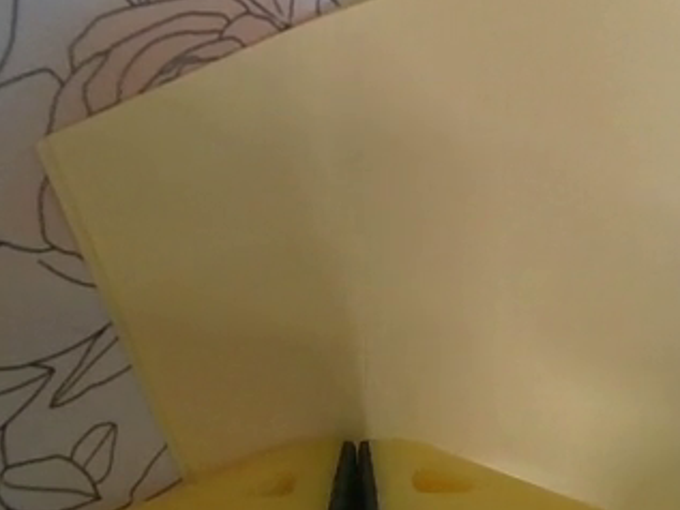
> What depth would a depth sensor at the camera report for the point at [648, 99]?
8.7 centimeters
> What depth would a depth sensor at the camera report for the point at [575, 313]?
9.5 centimeters
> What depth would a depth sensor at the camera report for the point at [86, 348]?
7.3 centimeters
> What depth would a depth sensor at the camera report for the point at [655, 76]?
8.6 centimeters
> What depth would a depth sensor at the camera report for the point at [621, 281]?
9.6 centimeters
